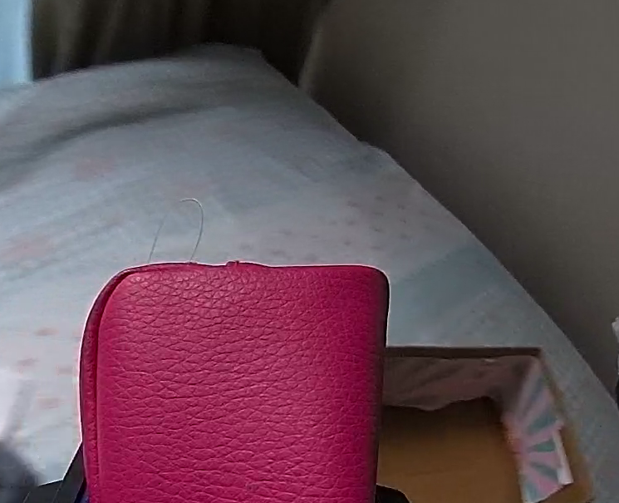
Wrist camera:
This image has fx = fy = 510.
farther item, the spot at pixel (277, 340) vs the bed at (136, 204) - the bed at (136, 204)
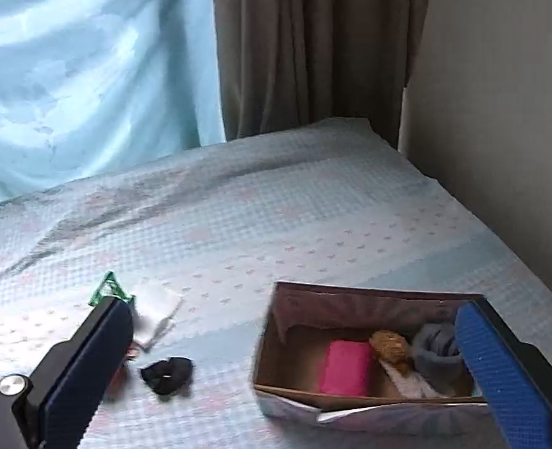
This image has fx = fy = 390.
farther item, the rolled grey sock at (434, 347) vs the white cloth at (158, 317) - the white cloth
